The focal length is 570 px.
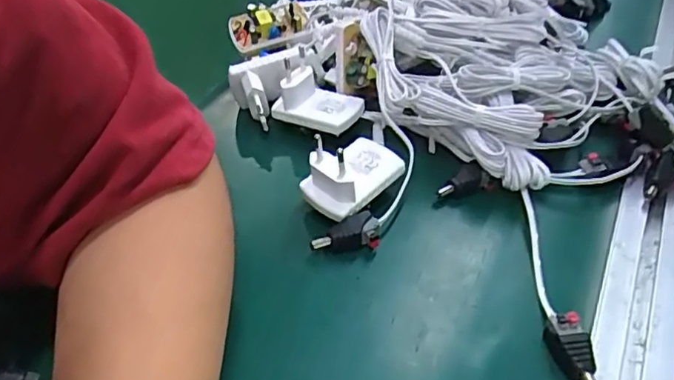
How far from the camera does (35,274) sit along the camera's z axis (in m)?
0.257

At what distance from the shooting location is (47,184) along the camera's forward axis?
23.1 cm

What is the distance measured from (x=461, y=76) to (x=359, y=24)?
86 millimetres

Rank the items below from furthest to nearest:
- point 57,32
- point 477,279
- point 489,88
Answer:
point 489,88, point 477,279, point 57,32

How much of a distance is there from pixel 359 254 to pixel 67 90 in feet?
0.589

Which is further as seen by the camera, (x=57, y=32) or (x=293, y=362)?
(x=293, y=362)

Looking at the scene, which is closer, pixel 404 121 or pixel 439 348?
pixel 439 348

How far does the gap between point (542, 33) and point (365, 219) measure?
18.5cm

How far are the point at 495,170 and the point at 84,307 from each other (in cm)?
24.5

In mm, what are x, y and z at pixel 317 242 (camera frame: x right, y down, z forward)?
(-11, 30, 326)

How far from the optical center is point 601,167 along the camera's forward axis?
367mm

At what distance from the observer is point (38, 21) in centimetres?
21.0

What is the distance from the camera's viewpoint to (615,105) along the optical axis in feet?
1.305

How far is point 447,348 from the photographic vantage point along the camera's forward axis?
0.291m

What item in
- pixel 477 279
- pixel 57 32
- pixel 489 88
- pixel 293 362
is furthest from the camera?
pixel 489 88

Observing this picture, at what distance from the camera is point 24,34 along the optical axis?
0.204 m

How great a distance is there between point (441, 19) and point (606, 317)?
22.7 cm

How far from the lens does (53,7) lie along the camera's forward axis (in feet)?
0.718

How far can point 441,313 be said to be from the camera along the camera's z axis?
0.304 meters

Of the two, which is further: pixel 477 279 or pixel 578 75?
pixel 578 75

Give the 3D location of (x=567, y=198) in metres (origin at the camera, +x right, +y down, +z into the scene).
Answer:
(0.146, 0.005, 0.375)

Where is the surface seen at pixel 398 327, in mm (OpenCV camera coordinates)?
(31, 71, 300)

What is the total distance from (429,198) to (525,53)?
12.3cm
